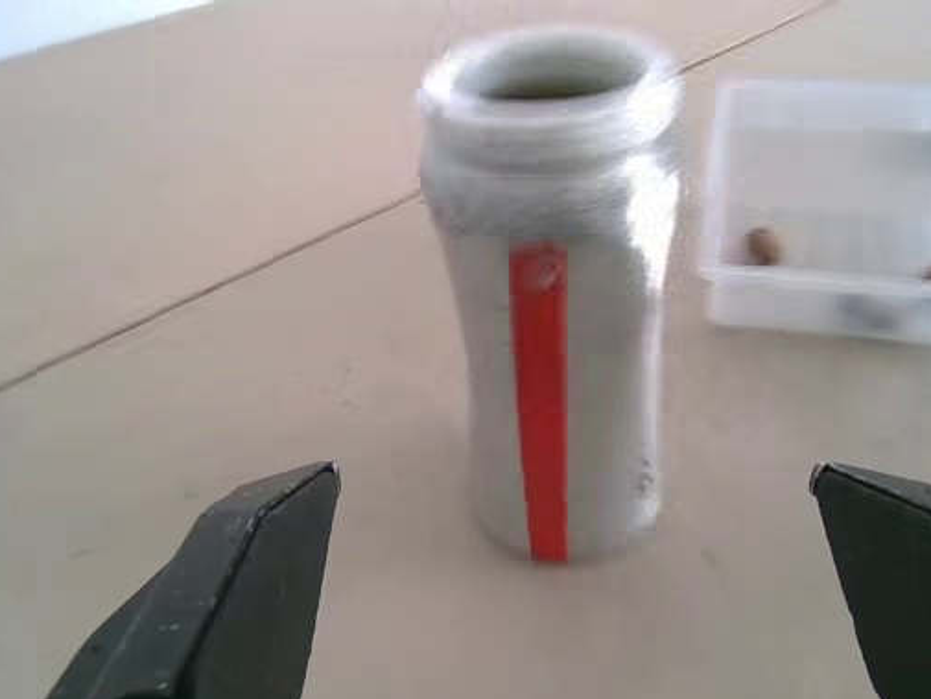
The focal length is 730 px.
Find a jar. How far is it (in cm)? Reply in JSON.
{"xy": [552, 183], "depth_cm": 12.9}
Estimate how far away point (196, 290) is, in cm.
30.7
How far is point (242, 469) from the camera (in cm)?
23.0
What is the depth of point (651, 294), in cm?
15.7
